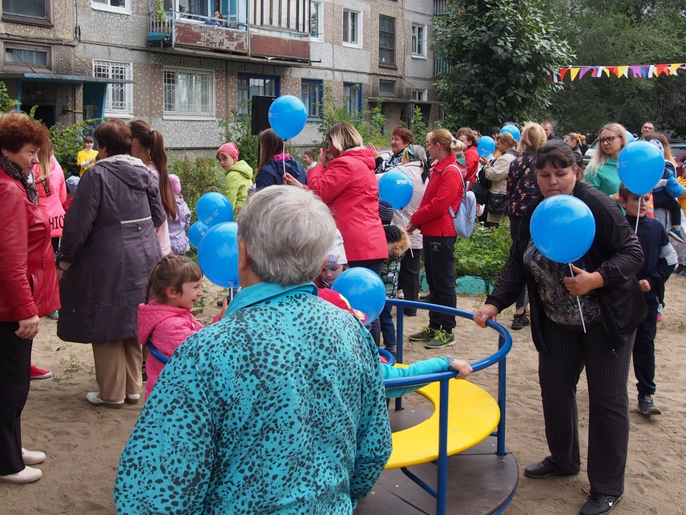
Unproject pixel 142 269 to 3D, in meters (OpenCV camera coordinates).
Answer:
(-1.34, 0.08, 5.37)

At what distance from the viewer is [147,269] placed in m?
5.40

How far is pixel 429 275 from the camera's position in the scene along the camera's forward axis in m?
7.40

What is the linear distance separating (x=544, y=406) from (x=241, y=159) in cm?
1898

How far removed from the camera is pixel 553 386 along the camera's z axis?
433cm

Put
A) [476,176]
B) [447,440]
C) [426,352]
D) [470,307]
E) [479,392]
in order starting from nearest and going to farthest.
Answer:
1. [447,440]
2. [479,392]
3. [426,352]
4. [470,307]
5. [476,176]

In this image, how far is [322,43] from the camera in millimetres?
28317

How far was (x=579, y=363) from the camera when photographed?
4.26 metres

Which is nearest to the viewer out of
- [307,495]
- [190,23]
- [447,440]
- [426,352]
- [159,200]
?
[307,495]

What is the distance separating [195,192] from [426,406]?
1164cm

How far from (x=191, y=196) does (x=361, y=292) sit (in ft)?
39.9

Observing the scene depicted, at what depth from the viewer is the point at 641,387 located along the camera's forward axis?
5.68 meters

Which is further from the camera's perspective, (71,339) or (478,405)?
(71,339)

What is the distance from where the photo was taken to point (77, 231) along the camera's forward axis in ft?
16.8

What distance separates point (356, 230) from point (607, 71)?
26.4m

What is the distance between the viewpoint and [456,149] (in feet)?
28.7

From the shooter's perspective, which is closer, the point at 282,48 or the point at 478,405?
the point at 478,405

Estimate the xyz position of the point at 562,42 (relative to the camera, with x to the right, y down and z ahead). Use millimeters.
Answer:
(7526, -7333, 26476)

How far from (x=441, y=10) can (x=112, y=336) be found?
105ft

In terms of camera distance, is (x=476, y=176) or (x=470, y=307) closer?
(x=470, y=307)

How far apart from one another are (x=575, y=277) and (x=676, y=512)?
1.48 metres

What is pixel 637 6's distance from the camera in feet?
115

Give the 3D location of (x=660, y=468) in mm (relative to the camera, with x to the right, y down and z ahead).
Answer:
(1931, 1283, 4749)
